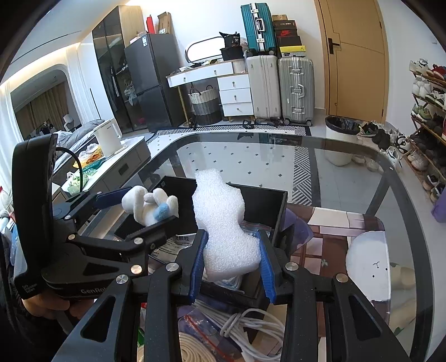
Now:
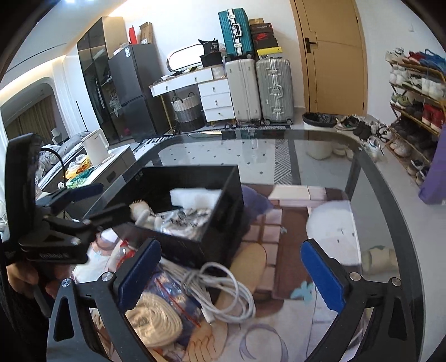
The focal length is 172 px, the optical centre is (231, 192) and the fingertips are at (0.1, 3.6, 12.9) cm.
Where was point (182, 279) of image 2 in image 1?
[224, 325]
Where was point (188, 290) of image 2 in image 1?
[228, 334]
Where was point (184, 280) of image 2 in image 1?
[227, 326]
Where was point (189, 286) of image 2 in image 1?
[230, 331]
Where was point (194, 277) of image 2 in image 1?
[236, 322]
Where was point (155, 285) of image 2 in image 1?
[184, 320]
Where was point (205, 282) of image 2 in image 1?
[246, 325]
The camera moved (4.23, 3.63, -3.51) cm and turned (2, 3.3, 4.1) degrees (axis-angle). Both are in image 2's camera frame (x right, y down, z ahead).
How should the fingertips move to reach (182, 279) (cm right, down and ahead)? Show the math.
Match in image 1: (224, 325)
Lens distortion: too large to triangulate
Depth ≈ 14.6 cm
Right of the camera ≈ -4.7 cm
Down from the camera ≈ 8.4 cm
From the fingertips = (right, down, depth) - fingertips = (-4.7, 8.4, 14.6) - (0.1, 3.6, 12.9) = (-4.8, 4.8, 1.7) cm
Between the fingers? no
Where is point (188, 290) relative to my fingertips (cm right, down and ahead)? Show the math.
Match in image 1: (228, 334)
Lens distortion: too large to triangulate
Depth ≈ 15.0 cm
Right of the camera ≈ -4.3 cm
Down from the camera ≈ 9.9 cm
From the fingertips = (right, down, depth) - fingertips = (-4.3, 9.9, 15.0) - (0.1, 3.6, 12.9) = (-4.4, 6.3, 2.1) cm
Between the fingers? no
